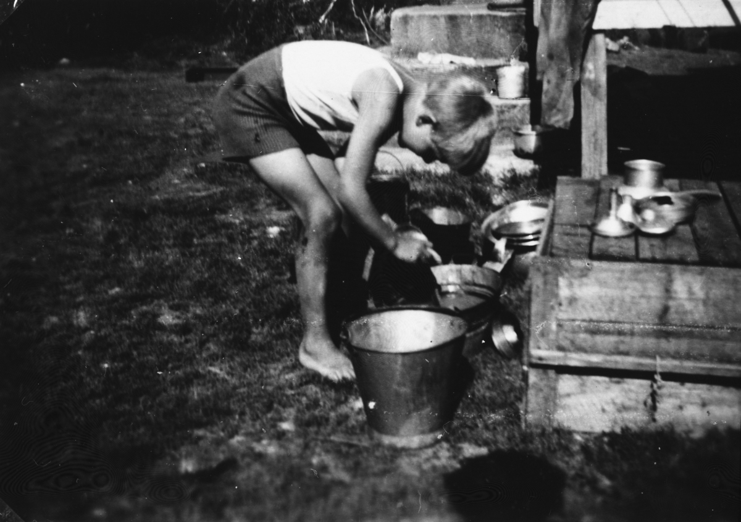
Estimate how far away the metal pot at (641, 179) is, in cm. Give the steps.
Edge pixels: (617, 188), (665, 188)
Real span ≈ 24.7 cm
Span in pixels = 665 - 617 = 48 px
Focal length ≈ 600 px
Depth = focal length · real span / span in pixels = 600 · 24.7 / 48 = 308.8 cm
